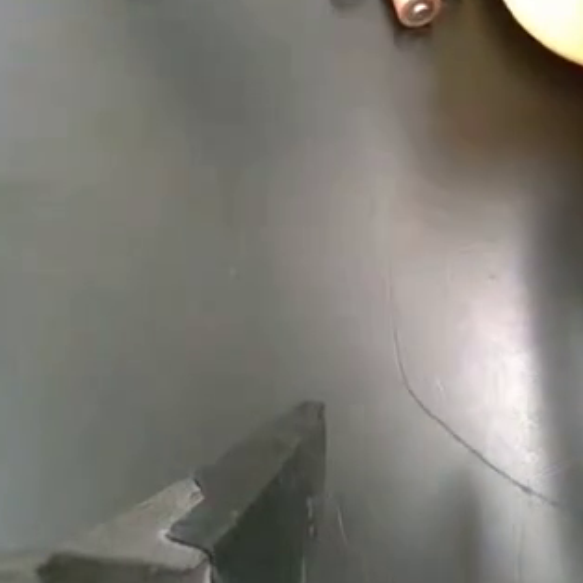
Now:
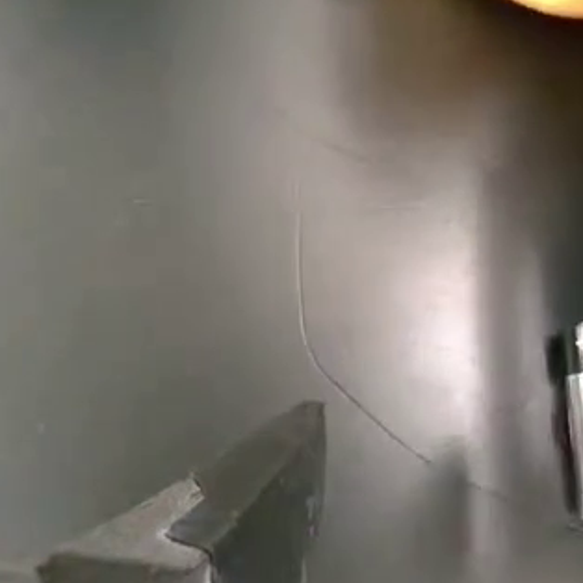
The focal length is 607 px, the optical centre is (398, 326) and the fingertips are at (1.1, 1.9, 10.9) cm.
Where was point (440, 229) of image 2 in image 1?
[514, 268]
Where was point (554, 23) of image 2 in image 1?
out of view
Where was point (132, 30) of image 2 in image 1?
[227, 107]
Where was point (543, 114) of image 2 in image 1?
out of view
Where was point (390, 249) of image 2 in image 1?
[469, 287]
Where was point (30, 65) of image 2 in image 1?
[139, 147]
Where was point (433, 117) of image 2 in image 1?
[500, 169]
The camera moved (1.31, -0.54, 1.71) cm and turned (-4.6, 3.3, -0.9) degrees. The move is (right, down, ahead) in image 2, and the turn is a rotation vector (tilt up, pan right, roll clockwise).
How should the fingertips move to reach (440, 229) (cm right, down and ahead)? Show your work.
In image 1: (514, 268)
Lens distortion: small
Without the rotation = (514, 268) rotated by (4.6, -3.3, 0.9) degrees = (480, 221)
Shift in x = 480 − 440 = 40 px
Pixels from centre = 480 − 398 = 82 px
Depth = (focal length × move right − pixels from centre × move ahead) ÷ shift = (607 × 1.31 − 82 × 1.71) ÷ 40 = (795.17 − 140.22) ÷ 40 = 654.95 ÷ 40 = 16.4 cm
Right of the camera = (x − centre x) × depth ÷ focal length = (440 − 398) × 16.4 ÷ 607 = 1.1 cm
Down from the camera = (y − centre y) × depth ÷ focal length = (229 − 326) × 16.4 ÷ 607 = -2.6 cm
From the fingertips = (right, down, depth) − fingertips = (1.1, -2.6, 16.4) − (1.1, 1.9, 10.9) = (0.0, -4.5, 5.5) cm
Between the fingers? no
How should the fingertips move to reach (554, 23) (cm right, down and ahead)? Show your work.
In image 1: out of view, so can't triangulate
Estimated depth ≈ 19.0 cm
Right of the camera = (x − centre x) × depth ÷ focal length = (554 − 398) × 19.0 ÷ 607 = 4.9 cm
Down from the camera = (y − centre y) × depth ÷ focal length = (23 − 326) × 19.0 ÷ 607 = -9.5 cm
From the fingertips = (right, down, depth) − fingertips = (4.9, -9.5, 19.0) − (1.1, 1.9, 10.9) = (3.8, -11.4, 8.1) cm
Between the fingers? no
